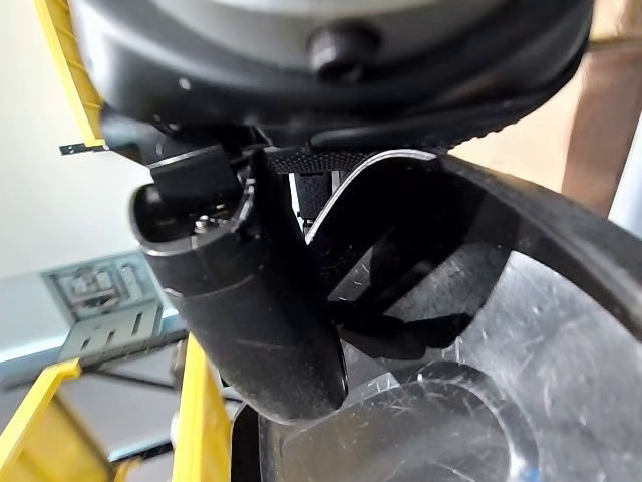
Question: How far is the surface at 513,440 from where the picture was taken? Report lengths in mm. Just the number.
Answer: 95

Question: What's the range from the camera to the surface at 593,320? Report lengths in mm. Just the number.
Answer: 70

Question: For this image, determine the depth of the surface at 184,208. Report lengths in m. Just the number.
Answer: 0.06

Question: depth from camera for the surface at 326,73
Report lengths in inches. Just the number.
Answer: 2

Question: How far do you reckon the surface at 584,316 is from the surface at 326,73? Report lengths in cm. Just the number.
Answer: 8

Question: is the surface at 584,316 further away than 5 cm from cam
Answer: Yes

